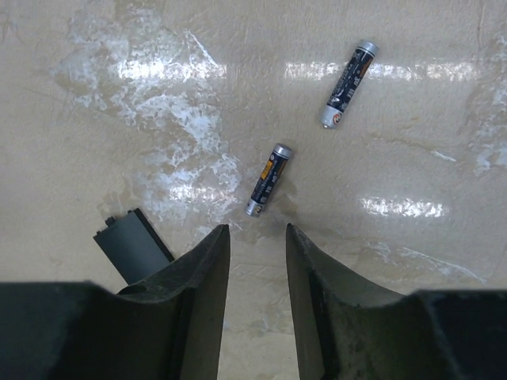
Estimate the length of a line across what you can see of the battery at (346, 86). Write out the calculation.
Real size ≈ 4.3 cm
Endpoints: (324, 127), (371, 42)
Apparent size = √((371 - 324)² + (127 - 42)²) = 97 px
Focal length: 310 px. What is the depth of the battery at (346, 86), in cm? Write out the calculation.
Distance = focal length × real size / apparent size = 310 × 4.3 / 97 = 13.7 cm
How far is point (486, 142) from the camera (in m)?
0.153
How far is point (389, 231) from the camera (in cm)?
17.3
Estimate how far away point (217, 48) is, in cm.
16.1
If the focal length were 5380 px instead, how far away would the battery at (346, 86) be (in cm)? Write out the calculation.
Distance = focal length × real size / apparent size = 5380 × 4.3 / 97 = 238.5 cm
